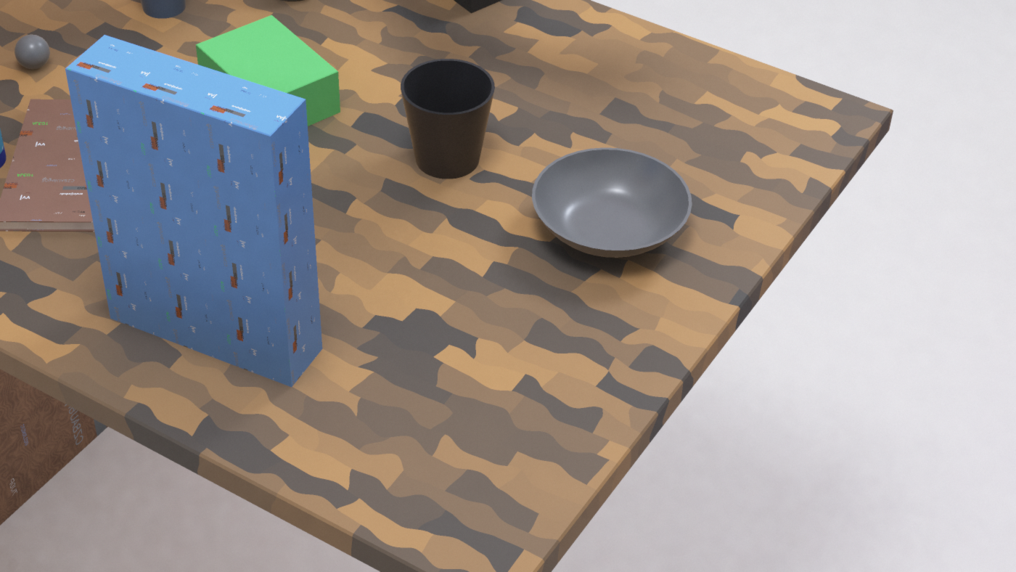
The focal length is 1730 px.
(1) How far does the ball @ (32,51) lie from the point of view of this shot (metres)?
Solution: 1.78
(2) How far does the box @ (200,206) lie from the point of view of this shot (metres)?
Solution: 1.38
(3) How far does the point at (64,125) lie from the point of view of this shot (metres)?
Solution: 1.72
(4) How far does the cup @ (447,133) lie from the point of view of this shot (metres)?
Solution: 1.64
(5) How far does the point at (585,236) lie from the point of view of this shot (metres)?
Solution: 1.63
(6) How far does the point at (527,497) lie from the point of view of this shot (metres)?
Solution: 1.40
